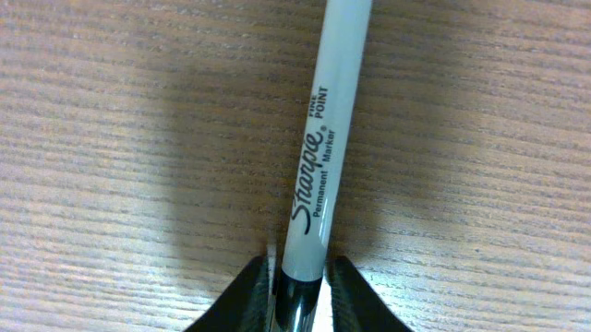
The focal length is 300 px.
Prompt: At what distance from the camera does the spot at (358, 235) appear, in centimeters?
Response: roughly 9.5 cm

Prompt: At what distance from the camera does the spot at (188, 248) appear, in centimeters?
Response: roughly 9.7 cm

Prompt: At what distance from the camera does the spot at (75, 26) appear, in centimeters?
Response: roughly 8.2 cm

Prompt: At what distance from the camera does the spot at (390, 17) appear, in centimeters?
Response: roughly 8.1 cm

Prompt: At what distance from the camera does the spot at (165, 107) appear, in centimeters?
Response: roughly 8.7 cm

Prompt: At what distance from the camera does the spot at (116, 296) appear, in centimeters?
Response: roughly 10.1 cm

